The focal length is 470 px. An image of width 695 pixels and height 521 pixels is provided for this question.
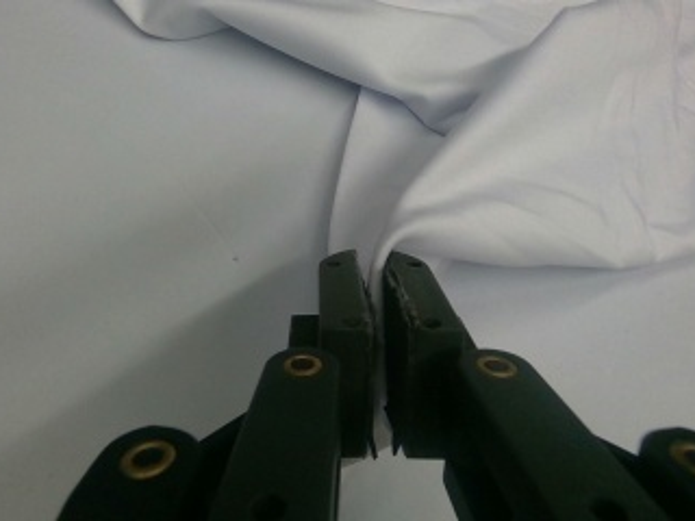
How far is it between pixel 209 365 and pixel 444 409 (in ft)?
0.218

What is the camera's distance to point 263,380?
0.220 ft

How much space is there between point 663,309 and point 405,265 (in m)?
0.113

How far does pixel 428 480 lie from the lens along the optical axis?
119 mm

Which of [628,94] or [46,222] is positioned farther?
[628,94]

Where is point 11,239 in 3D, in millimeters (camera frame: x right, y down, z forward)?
(-91, -6, 122)

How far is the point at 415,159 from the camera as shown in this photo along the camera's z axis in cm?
16.2

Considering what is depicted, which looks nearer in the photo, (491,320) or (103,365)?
(103,365)

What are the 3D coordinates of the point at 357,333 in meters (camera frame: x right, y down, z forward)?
(0.002, 0.012, 0.078)

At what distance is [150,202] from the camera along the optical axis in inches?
5.37

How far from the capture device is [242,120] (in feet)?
0.516

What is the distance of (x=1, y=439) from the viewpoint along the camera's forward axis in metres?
0.102

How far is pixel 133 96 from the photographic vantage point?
0.152 meters

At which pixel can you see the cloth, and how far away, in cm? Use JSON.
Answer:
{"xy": [378, 244], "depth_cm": 11.6}

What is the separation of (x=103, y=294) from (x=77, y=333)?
0.039 ft

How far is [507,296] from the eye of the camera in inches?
5.72

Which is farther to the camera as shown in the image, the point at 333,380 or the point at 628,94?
the point at 628,94

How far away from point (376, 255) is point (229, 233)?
49 millimetres
